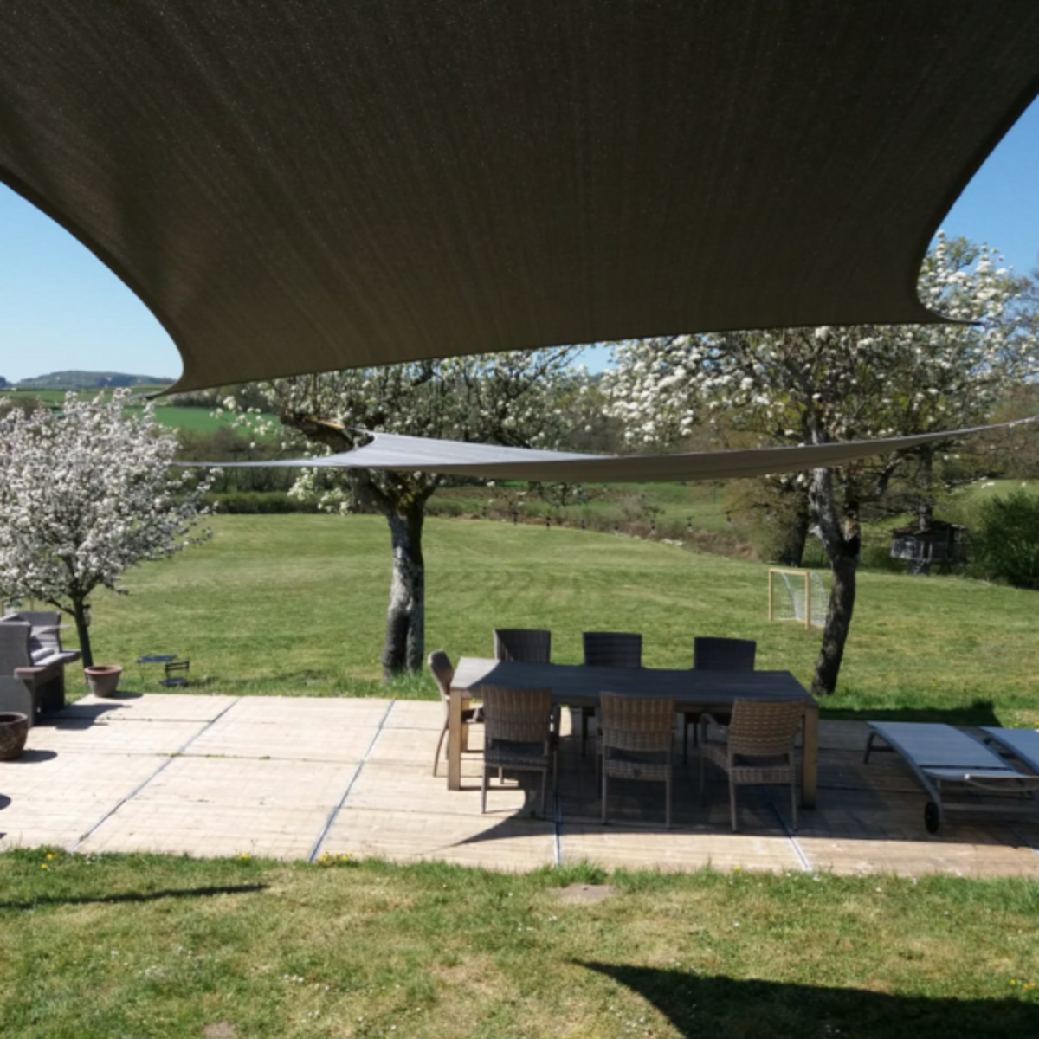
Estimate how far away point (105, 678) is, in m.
8.672
